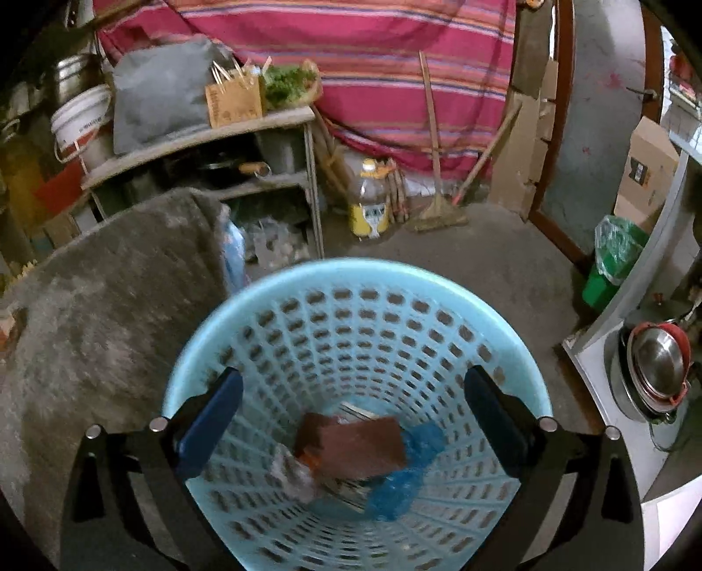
<question>Distance of the blue plastic scrap located at (402, 483) from the lens, in centimeters?</question>
<answer>approximately 23.0 cm</answer>
<question>Tell me how much more distant the broom located at (439, 211) is than point (370, 509). Report lengths in centimeters.</question>
<answer>approximately 93.7 cm</answer>
<question>Need depth of the brown carton located at (356, 444) from the camera. Report lengths in centimeters.</question>
<answer>approximately 24.6 cm</answer>
<question>How far away from the viewer does point (520, 311) sit, in centimeters?</question>
<answer>approximately 84.0 cm</answer>
<question>Compare the depth of point (485, 189) and point (453, 423). Which is farther?</question>
<answer>point (485, 189)</answer>
<question>How far away from the viewer does point (567, 267) sit, in centimeters?</question>
<answer>approximately 100.3 cm</answer>
<question>Give me the range from the camera to point (555, 238). Report lengths in centimeters.</question>
<answer>approximately 110.7 cm</answer>
<question>how about point (546, 187), is it farther than 50 cm from the camera</question>
<answer>yes</answer>
